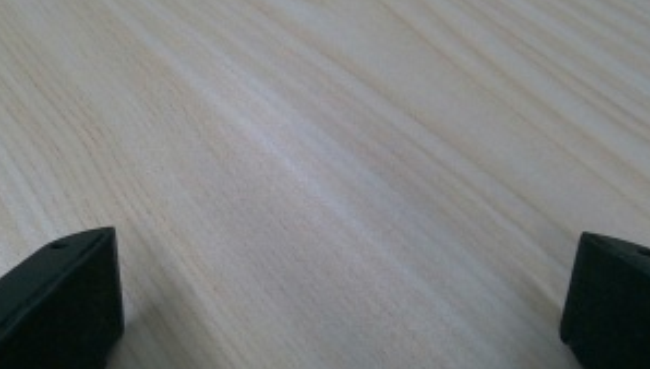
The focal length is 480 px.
Please compare the spot at pixel 467,247 and the spot at pixel 548,31 and say which is nearer to the camera. Reply in plain English.
Pretty sure it's the spot at pixel 467,247.
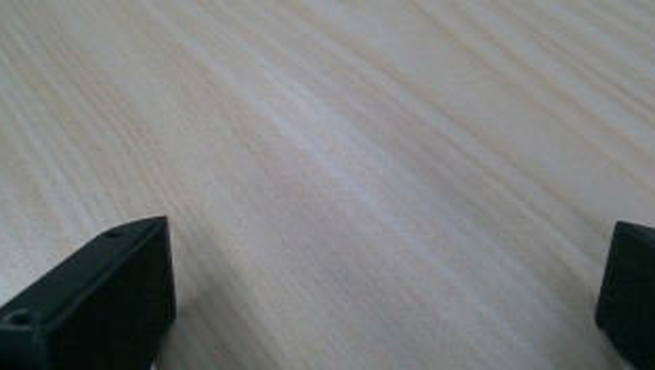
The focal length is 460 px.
Please compare the spot at pixel 580,30 and the spot at pixel 456,265 and say which is nearer to the camera. Reply in plain English.
Pretty sure it's the spot at pixel 456,265.
